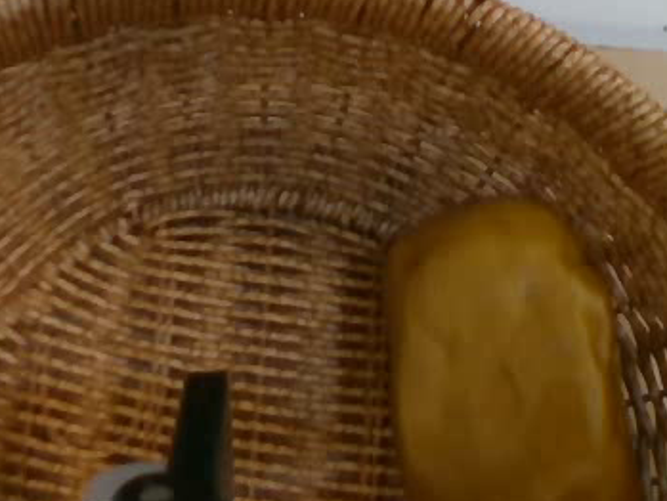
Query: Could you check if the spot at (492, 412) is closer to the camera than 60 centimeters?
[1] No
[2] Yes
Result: 2
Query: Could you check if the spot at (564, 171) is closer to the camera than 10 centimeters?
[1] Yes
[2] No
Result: 2
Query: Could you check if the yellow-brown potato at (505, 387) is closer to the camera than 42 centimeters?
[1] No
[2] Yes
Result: 2
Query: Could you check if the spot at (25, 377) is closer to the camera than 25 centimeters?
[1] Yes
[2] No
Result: 2
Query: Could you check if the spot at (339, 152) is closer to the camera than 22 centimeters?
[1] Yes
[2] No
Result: 2
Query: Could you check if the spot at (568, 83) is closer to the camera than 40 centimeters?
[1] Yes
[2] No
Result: 1
